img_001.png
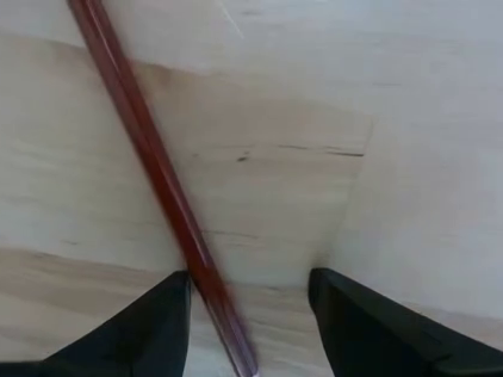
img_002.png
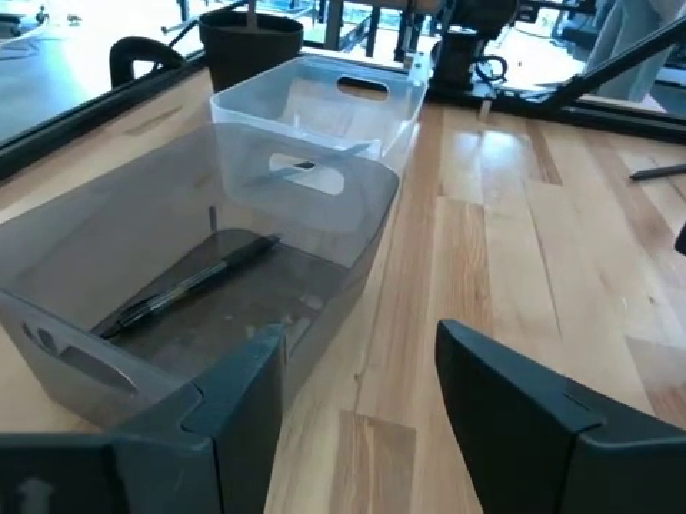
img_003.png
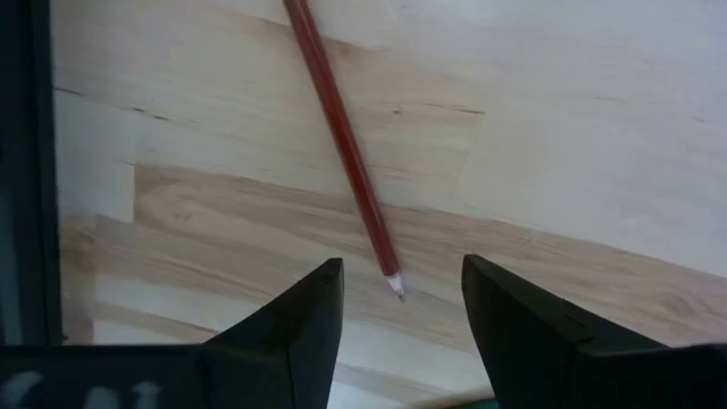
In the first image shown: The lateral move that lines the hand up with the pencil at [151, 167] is 1.0 inches left.
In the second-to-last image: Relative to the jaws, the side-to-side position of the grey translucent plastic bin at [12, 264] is 5.9 inches left.
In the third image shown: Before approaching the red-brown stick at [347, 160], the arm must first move 0.7 inches left and 1.0 inches up.
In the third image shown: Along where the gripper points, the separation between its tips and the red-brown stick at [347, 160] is 1.5 inches.
